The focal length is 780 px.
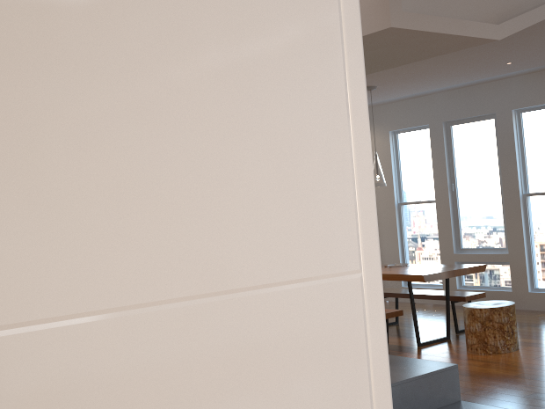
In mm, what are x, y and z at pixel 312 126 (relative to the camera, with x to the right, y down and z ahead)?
(43, -85, 843)

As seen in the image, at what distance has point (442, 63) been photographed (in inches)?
258

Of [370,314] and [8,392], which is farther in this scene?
[370,314]

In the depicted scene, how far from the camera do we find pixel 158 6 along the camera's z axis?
29.1 inches

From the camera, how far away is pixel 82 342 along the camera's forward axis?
683mm

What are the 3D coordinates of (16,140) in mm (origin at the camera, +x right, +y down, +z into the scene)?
(-210, -53, 658)

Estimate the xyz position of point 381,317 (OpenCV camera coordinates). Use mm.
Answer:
(124, 128, 887)

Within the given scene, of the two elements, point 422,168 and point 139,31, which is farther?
point 422,168

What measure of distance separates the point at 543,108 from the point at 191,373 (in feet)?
28.3

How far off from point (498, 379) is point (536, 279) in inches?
134

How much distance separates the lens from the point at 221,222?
769mm

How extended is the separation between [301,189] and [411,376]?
3.91 meters

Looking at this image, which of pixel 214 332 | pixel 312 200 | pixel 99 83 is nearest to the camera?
pixel 99 83

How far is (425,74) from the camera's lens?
7.05 m

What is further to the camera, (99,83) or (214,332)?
(214,332)

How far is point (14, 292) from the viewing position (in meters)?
0.65

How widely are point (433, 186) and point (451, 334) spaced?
280 centimetres

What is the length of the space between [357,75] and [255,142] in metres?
0.17

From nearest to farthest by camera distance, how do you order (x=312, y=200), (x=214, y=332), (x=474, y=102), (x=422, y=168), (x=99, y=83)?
(x=99, y=83) → (x=214, y=332) → (x=312, y=200) → (x=474, y=102) → (x=422, y=168)

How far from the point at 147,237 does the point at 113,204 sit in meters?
0.04

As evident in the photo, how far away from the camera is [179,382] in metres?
0.74

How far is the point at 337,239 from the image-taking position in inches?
33.6

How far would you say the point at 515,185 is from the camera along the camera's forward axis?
8932 millimetres
